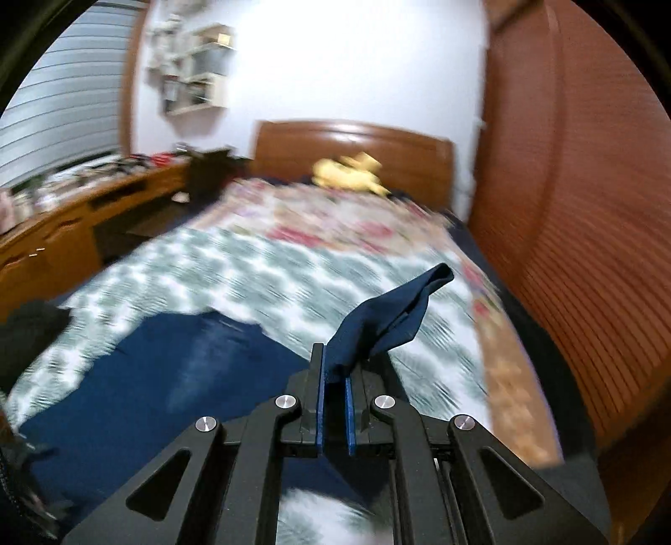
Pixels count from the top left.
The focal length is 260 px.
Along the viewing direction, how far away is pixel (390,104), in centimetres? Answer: 145.4
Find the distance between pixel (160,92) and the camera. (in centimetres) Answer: 131.2
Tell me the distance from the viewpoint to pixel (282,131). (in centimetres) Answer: 162.0
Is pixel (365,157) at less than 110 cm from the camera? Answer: No
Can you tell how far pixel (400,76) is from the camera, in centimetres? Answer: 132.6
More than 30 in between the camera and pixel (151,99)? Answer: Yes
